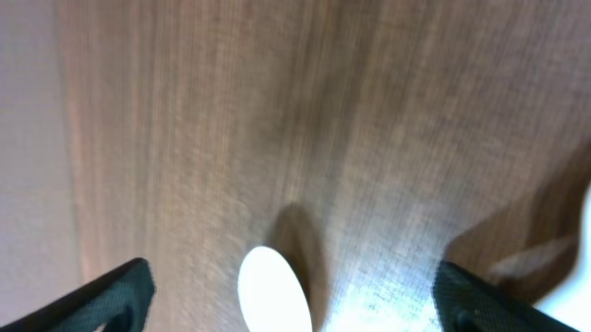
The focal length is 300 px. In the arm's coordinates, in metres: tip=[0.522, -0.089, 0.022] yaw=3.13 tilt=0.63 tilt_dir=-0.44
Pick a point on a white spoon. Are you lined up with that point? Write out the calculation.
White spoon: pixel (273, 304)
Going straight down, the gripper lands at: (336, 238)
Error right in the picture ≈ -0.026 m
Error up in the picture ≈ -0.035 m
Picture right, in the arm's axes = (cos(yaw), sin(yaw)) = (cos(3.13), sin(3.13)) = (-1.000, 0.012)
Picture up, in the arm's axes = (-sin(yaw), cos(yaw)) = (-0.012, -1.000)
Move = error right × picture right + error up × picture up = -0.026 × (-1.000, 0.012) + (-0.035) × (-0.012, -1.000) = (0.026, 0.035) m
Target = tip + move = (0.522, -0.089) + (0.026, 0.035) = (0.548, -0.054) m
Distance to move = √(0.026² + 0.035²) = 0.044 m
Lined up (within 0.02 m)? 0.044 ≥ 0.02, so no
